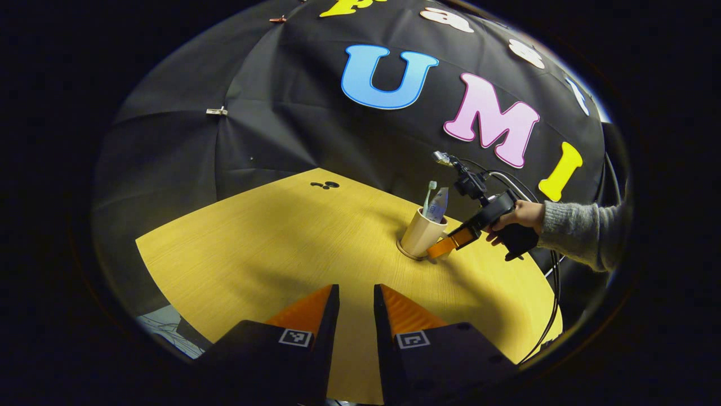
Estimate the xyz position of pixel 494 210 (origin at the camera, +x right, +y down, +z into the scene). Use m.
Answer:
(0.222, 0.005, 0.238)

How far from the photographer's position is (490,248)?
527 mm

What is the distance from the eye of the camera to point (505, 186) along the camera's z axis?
0.533 m

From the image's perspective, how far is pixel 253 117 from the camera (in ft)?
1.766

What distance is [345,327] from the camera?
191 millimetres

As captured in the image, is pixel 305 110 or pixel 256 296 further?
pixel 305 110

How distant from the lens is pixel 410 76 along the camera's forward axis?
1.440 feet

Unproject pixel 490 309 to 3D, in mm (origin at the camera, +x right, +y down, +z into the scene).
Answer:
(279, 248, 250)

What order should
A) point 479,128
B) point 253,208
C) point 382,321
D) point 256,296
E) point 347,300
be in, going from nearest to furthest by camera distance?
point 382,321, point 256,296, point 347,300, point 253,208, point 479,128

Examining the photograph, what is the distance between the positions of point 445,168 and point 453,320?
54.9 centimetres

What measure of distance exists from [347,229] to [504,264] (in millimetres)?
538

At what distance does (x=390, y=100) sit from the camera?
0.506 m

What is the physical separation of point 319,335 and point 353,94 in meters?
0.694

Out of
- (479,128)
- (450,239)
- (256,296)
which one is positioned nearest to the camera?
(256,296)

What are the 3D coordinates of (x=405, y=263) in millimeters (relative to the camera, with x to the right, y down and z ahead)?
(95, 134, 358)

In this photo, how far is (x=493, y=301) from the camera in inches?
10.77

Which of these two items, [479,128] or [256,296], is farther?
[479,128]

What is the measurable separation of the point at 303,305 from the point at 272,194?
425mm

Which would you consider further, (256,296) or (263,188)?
(263,188)

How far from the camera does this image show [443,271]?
0.356 metres

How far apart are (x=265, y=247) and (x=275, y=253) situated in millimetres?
24

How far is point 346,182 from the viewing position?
0.713 m

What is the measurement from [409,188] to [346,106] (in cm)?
43.3
